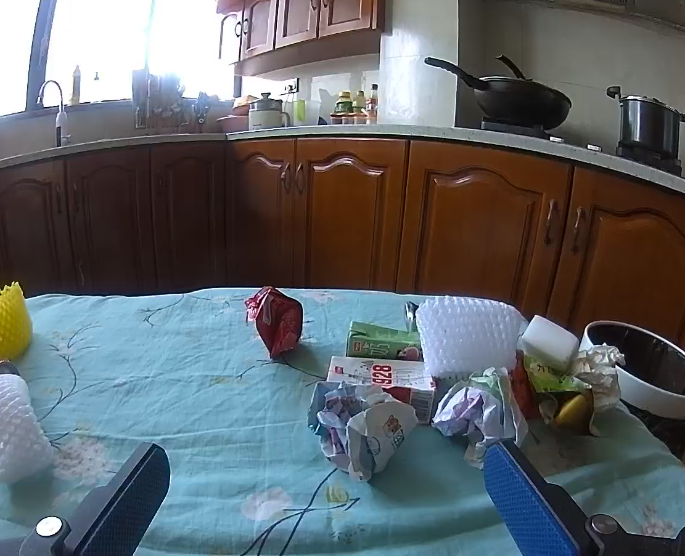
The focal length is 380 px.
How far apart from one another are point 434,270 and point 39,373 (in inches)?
37.12

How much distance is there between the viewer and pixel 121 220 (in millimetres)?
1257

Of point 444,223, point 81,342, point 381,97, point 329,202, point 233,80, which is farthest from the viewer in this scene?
point 233,80

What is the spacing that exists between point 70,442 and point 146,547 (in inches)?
4.61

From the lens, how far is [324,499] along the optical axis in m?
0.198

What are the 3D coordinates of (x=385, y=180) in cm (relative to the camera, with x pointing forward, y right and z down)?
(107.6, 12.3, -28.5)

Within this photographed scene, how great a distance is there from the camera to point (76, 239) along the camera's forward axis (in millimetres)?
1131

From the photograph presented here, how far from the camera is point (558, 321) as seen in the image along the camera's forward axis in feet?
2.711

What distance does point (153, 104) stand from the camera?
1.523 metres

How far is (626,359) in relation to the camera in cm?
43.7

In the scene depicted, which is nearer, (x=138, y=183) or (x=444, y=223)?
(x=444, y=223)

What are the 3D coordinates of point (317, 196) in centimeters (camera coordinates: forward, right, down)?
(125.6, -8.0, -27.6)

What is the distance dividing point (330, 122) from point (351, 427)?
1.580 meters

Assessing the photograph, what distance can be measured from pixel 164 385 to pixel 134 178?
4.086ft

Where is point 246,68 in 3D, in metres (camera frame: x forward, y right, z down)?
(1.985, -0.546, -1.276)

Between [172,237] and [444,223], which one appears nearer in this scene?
[444,223]

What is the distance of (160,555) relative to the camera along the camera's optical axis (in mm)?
142

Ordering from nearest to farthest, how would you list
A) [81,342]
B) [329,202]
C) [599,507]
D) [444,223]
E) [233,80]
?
[599,507] < [81,342] < [444,223] < [329,202] < [233,80]

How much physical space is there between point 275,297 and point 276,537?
22.2cm

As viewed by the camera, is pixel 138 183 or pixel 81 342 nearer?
pixel 81 342

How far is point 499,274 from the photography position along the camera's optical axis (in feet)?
2.998

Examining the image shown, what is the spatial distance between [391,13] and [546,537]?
1.611 meters

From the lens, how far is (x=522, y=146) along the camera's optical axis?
2.599 ft
